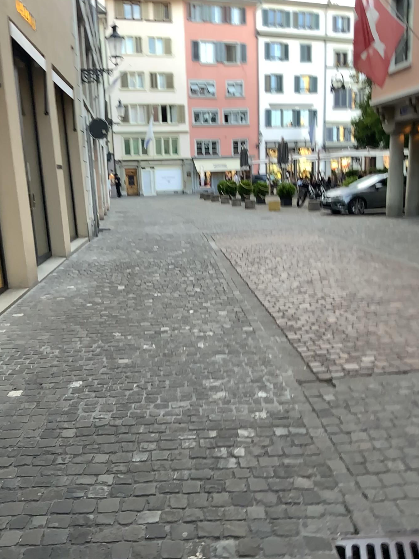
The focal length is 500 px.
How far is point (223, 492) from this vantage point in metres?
2.17

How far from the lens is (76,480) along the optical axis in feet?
7.46

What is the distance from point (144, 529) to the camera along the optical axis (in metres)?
1.95

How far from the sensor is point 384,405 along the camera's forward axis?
2.95m

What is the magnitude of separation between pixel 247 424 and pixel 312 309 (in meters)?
2.24

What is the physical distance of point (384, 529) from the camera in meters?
1.96

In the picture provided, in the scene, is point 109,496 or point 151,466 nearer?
point 109,496

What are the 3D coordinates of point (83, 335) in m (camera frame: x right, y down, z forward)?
(-1.12, 0.50, 4.44)

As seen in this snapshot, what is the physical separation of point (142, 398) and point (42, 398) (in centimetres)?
65

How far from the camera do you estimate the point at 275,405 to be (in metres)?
3.02

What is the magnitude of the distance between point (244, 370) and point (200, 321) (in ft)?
3.99

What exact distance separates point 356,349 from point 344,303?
1.03 m

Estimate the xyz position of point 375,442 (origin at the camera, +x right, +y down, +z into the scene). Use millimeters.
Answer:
(847, 836, 2549)

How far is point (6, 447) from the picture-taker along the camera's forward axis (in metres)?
2.55

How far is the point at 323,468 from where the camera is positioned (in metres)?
2.35

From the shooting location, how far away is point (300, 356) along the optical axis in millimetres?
3885

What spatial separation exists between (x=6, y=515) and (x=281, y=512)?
113 centimetres

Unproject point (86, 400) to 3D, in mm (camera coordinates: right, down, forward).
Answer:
(-777, 766, 3128)

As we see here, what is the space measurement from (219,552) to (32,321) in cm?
362
